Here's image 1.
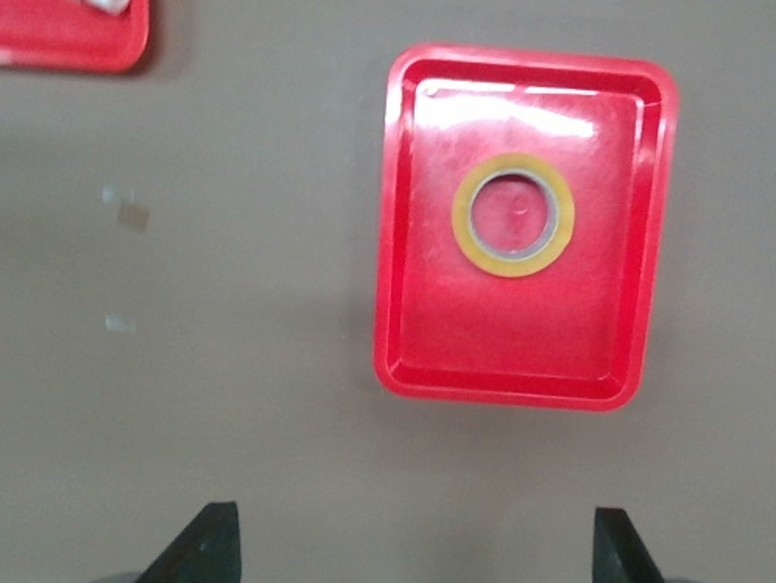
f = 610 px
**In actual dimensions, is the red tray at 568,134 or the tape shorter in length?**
the tape

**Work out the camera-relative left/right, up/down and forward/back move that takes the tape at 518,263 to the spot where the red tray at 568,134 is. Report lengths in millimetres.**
47 millimetres to the right / 123 millimetres up / 15 millimetres back

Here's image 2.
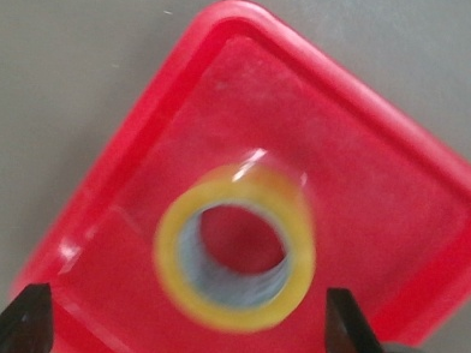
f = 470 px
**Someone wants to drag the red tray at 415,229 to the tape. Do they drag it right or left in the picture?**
left

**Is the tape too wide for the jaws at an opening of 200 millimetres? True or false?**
false

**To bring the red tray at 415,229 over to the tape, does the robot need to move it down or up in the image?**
down

